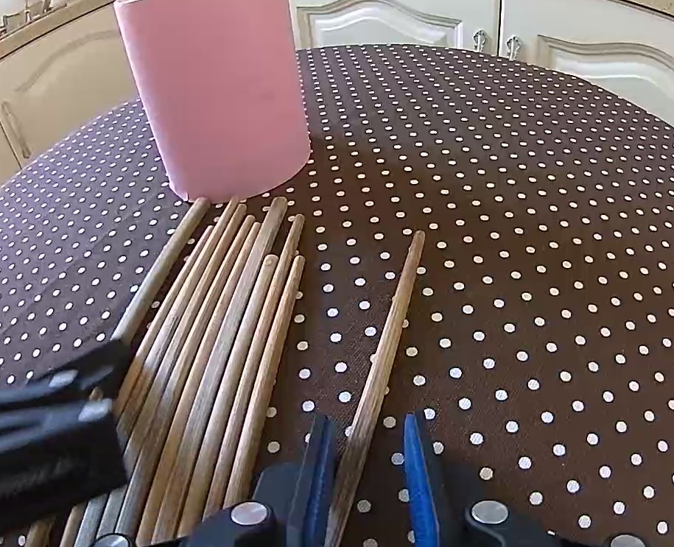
Taking depth into account, what's the distance between point (562,394) and point (47,118)?
=> 104.2 cm
What depth would a depth sensor at the camera report for point (47,118)?
=> 79.9 cm, roughly.
Point (311,403) or point (79,319): which one is farther away from the camera?
=> It would be point (79,319).
How much distance separates the camera from point (317,333)?
=> Depth: 15.8 cm.
Need to know the nearer one: point (281,427) or point (398,308).
=> It looks like point (281,427) is nearer.
